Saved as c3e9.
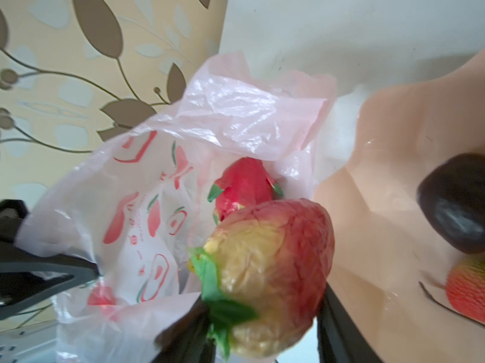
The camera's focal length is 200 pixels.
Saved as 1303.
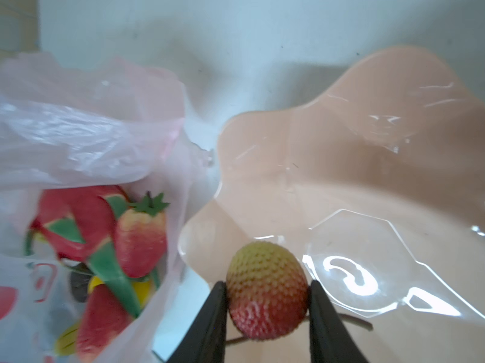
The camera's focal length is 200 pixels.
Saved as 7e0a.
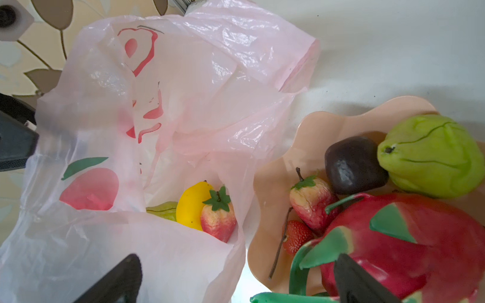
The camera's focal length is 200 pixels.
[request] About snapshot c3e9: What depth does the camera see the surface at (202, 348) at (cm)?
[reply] 6.6
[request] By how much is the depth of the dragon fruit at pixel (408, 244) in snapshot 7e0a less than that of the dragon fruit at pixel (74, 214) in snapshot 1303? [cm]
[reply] 11.0
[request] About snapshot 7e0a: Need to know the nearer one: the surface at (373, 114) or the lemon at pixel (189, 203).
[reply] surface at (373, 114)
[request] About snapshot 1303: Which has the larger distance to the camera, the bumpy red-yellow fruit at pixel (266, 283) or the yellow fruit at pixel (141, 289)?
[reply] yellow fruit
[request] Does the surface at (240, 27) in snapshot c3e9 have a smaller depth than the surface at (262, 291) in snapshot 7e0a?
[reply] no
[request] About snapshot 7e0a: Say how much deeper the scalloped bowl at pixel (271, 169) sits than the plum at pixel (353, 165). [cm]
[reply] 5.5
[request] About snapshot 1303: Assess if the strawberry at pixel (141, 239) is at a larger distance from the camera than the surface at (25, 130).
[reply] yes
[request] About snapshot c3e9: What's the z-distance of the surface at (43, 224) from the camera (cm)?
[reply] 20.9
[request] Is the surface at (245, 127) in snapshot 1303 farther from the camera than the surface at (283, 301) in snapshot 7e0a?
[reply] no
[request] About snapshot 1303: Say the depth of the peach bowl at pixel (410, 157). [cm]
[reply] 11.0
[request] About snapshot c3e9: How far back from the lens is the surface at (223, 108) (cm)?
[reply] 18.1
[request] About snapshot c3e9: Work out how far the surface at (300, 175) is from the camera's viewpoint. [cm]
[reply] 29.4
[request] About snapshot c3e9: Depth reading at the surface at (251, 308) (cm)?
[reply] 8.0
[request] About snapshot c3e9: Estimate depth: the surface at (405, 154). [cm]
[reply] 16.4
